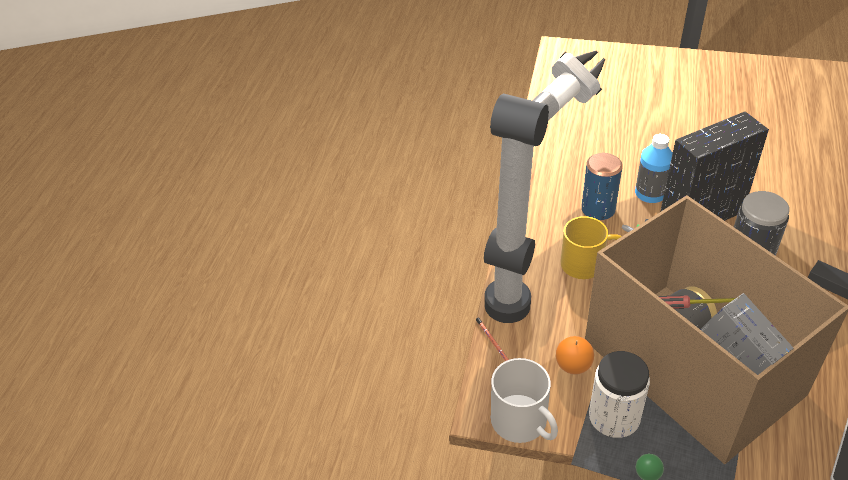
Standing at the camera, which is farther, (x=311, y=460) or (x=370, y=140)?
(x=370, y=140)

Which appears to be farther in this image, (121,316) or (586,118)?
(121,316)

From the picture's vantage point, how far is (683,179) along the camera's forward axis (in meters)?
1.552

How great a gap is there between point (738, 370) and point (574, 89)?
630 millimetres

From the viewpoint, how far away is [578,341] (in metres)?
1.418

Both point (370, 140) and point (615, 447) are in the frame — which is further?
point (370, 140)

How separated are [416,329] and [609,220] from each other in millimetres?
1038

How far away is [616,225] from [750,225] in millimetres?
252

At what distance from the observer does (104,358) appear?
2.579 metres

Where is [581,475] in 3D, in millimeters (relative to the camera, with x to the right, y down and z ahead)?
(406, 607, 2248)

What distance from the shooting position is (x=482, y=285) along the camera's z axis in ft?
8.899

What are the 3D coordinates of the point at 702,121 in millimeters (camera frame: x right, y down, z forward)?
(601, -256, 1884)

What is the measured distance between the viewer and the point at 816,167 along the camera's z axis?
1.766m

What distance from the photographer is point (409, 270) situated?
2.770 m

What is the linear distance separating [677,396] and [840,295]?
41.9 centimetres

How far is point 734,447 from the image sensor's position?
4.239 ft

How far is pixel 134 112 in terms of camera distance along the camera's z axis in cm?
341.2
